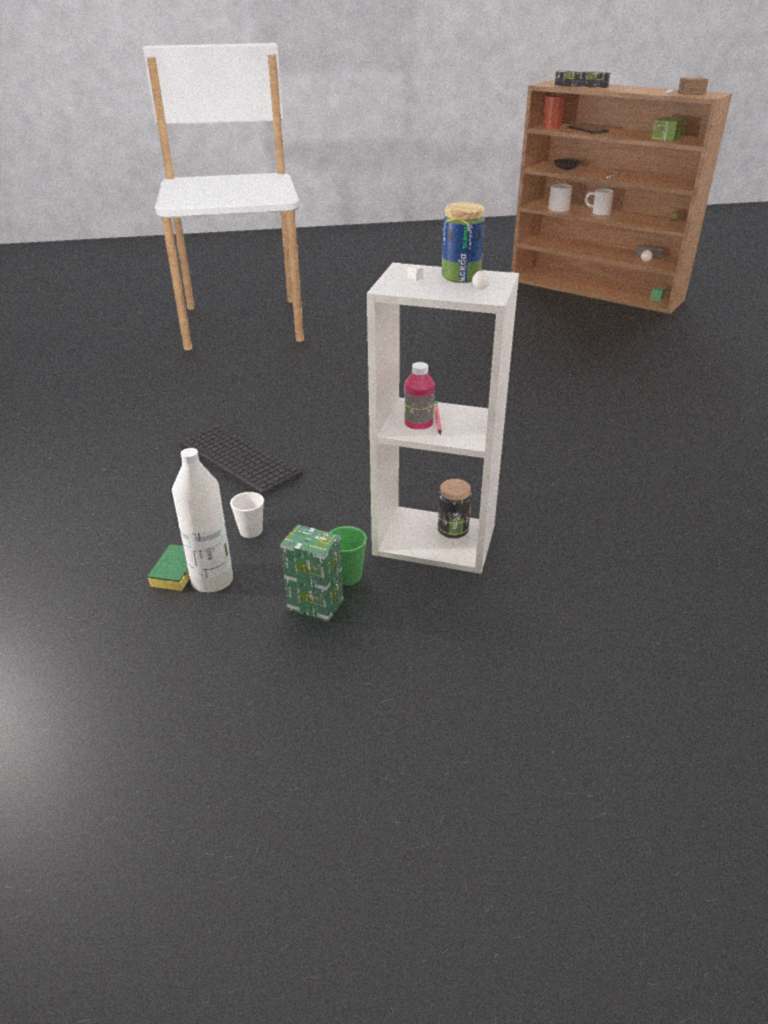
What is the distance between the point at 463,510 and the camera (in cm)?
164.6

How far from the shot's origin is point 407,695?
134.9 cm

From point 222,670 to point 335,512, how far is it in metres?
0.53

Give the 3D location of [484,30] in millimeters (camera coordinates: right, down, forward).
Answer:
(452, -2167, 3422)

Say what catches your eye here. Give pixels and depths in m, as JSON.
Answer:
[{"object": "jar", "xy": [462, 241], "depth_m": 1.320}, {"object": "sponge", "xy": [170, 569], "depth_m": 1.588}]

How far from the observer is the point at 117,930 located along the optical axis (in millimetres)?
1023

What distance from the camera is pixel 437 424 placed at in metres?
1.51

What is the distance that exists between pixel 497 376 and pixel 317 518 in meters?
0.62

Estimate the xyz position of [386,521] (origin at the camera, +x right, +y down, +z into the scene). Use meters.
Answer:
(0.006, 0.021, 1.695)

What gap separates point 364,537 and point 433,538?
7.87 inches

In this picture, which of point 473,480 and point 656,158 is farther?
point 656,158

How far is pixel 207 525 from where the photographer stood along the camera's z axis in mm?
1481

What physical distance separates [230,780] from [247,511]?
630 millimetres

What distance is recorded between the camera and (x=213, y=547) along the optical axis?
1.51m

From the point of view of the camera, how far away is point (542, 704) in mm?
1330

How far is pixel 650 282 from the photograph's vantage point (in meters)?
2.97

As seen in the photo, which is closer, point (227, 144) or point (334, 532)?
point (334, 532)

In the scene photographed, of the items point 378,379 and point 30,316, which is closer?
point 378,379
